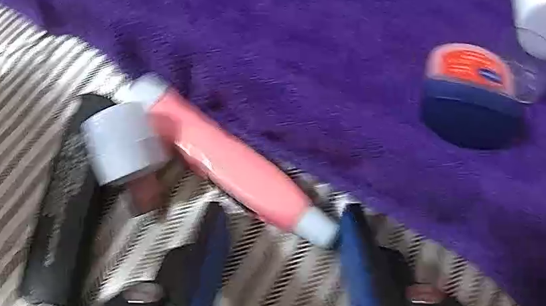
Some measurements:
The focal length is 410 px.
Of the pink tube and the purple towel seen at (296, 4), which is a longer way from the camera?
The purple towel
How far should the jaws open to grab the pink tube, in millimetres?
15 millimeters
Q: distance between the pink tube seen at (210, 152) and the purple towel seen at (296, 4), in millimetres?
87 millimeters
